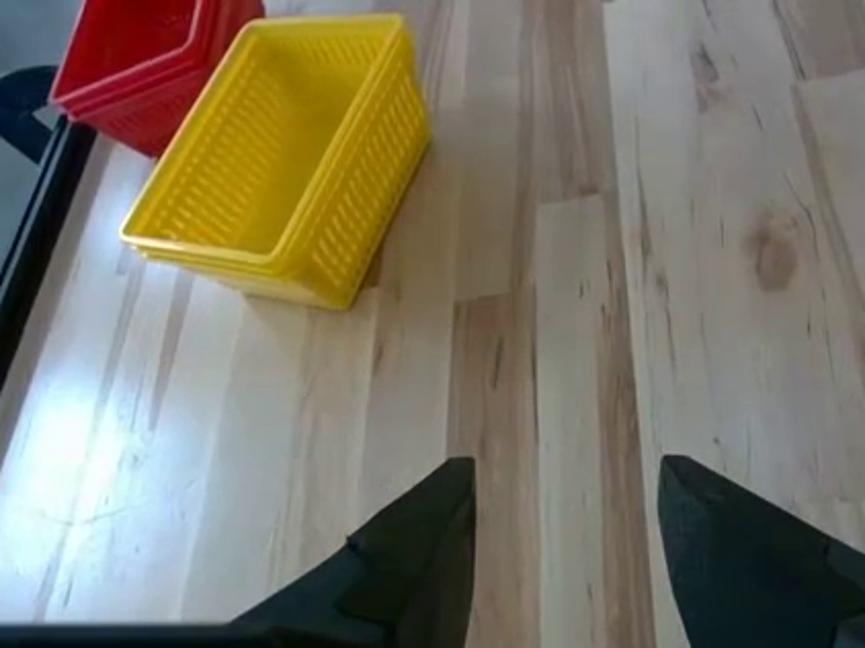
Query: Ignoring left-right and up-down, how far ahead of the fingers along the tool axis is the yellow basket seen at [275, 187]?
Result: 333 mm.
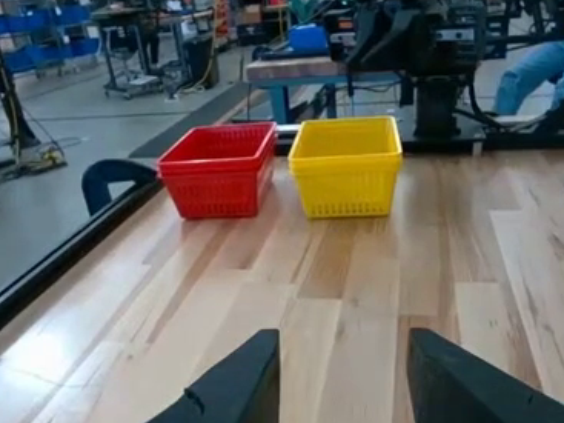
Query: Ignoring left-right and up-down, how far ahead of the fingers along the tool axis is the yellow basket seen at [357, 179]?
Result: 416 mm.
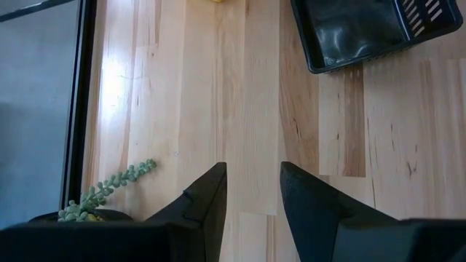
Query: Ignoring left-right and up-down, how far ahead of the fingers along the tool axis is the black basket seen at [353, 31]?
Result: 178 mm.
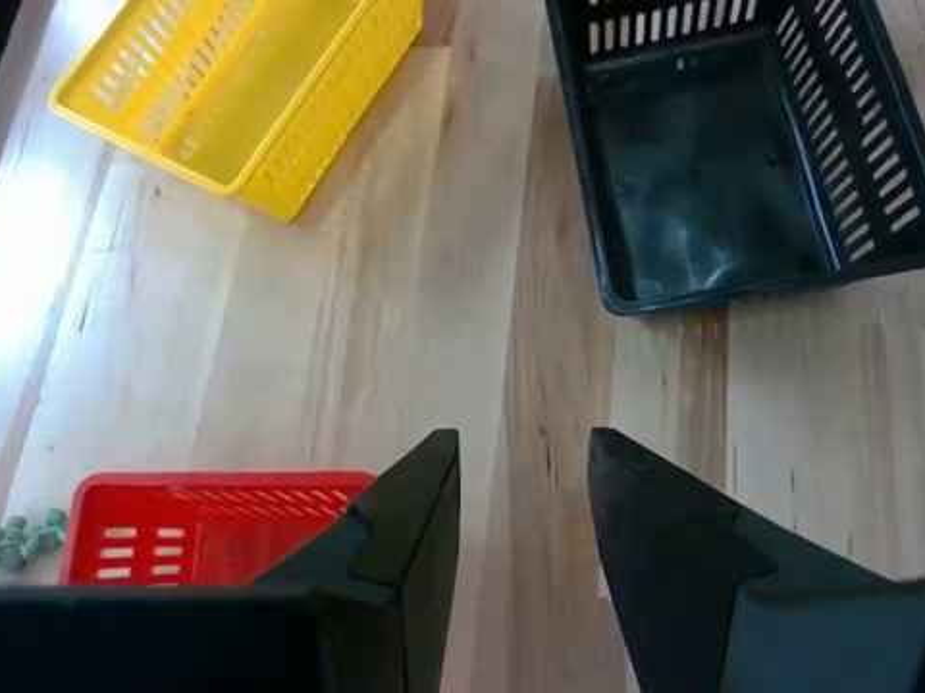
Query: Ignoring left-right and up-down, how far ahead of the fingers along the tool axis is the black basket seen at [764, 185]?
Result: 177 mm.
